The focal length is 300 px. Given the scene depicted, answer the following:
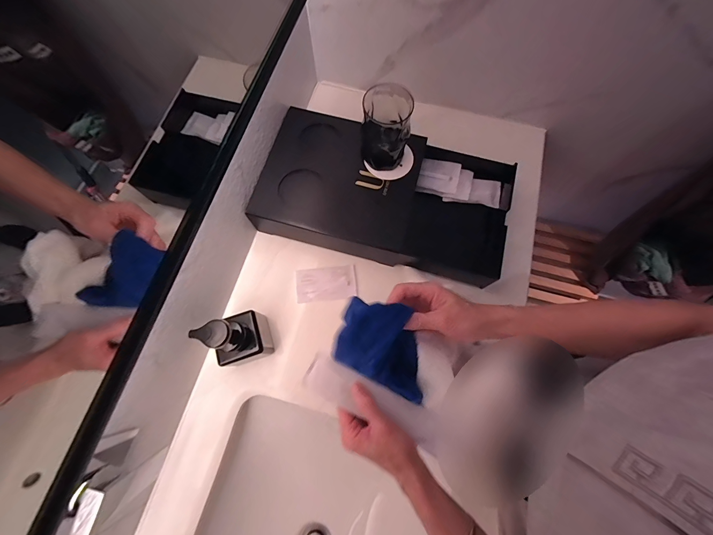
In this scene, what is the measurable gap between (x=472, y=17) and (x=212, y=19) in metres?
0.510

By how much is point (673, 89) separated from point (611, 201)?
313 mm

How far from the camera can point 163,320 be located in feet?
1.203

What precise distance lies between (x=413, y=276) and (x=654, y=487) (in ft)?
1.205

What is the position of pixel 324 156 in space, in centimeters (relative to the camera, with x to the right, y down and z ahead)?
(-5.6, -19.1, 51.5)

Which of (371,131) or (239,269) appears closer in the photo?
(371,131)

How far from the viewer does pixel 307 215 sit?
1.604 ft

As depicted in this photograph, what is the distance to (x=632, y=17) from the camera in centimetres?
40.8

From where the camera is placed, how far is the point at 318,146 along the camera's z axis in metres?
0.518

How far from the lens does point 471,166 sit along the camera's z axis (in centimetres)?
55.3

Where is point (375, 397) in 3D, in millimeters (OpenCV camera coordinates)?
(23, 155, 356)

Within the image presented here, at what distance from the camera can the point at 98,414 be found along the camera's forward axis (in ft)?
0.577

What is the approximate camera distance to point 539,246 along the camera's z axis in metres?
0.878

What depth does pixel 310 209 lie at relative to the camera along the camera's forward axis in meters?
0.492

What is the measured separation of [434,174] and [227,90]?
0.540 metres

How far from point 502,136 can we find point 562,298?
510 mm

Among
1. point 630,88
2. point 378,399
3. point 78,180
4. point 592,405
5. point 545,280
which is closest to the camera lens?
point 592,405

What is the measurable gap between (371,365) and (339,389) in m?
0.050

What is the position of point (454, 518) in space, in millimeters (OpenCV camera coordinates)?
(106, 271, 323)

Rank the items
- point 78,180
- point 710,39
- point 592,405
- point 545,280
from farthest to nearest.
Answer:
point 78,180
point 545,280
point 710,39
point 592,405

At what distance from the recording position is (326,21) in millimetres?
537

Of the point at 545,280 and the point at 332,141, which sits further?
the point at 545,280

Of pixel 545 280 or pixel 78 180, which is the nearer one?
pixel 545 280
